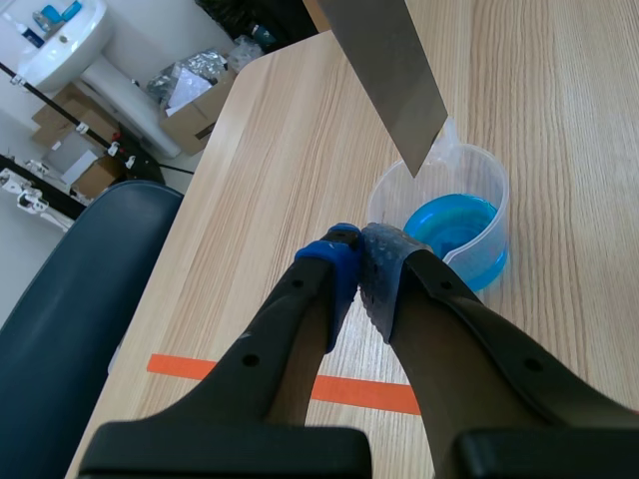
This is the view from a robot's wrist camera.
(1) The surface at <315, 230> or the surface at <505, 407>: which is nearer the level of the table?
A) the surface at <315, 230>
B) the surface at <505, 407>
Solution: A
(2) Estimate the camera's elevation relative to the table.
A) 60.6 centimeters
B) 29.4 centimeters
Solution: B
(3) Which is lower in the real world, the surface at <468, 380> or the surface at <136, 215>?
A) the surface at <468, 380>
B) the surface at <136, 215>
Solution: B
